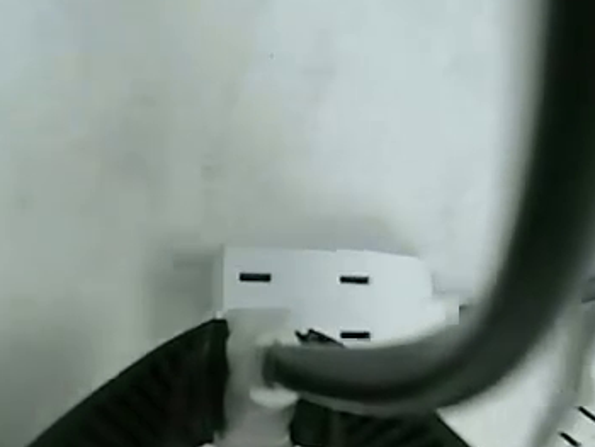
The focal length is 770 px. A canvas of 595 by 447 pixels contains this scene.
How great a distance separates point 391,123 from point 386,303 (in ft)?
0.176

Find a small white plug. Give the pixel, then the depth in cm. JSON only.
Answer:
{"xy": [250, 376], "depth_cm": 12.0}

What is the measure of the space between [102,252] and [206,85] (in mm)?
53

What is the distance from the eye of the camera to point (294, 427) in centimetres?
12.0

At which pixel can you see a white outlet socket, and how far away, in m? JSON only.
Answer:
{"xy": [323, 284], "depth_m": 0.183}

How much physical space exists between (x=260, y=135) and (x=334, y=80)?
26mm

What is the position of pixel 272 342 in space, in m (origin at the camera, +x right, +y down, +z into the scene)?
(-0.004, 0.019, 0.121)

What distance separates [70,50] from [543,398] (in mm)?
152

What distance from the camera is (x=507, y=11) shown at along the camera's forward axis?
219 mm

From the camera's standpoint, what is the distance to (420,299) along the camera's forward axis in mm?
184

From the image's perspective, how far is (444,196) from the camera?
205mm

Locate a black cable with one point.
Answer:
[555,175]

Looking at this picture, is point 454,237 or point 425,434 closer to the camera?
point 425,434

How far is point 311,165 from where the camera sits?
8.07 inches

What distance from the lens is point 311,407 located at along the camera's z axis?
11.6 cm

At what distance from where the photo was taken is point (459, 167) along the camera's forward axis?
0.681 ft

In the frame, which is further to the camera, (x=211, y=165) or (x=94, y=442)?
(x=211, y=165)

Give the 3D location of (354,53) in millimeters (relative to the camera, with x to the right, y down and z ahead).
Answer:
(16, -47, 214)

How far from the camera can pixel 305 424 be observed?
4.65 inches

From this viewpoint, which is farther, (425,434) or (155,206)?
(155,206)
